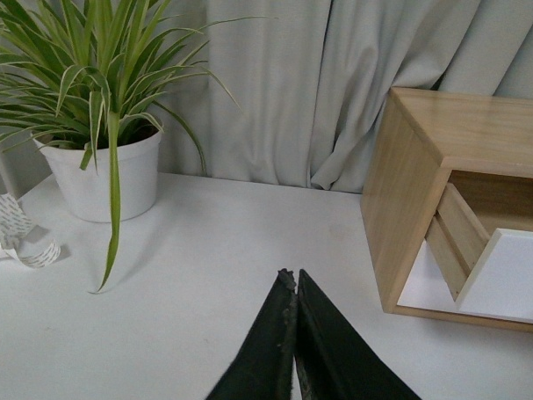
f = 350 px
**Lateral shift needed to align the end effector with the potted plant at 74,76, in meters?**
Left by 0.176m.

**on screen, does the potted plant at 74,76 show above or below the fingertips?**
Above.

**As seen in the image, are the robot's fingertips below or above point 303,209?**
Below.

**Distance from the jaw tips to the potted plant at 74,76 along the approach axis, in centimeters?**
25.9cm.

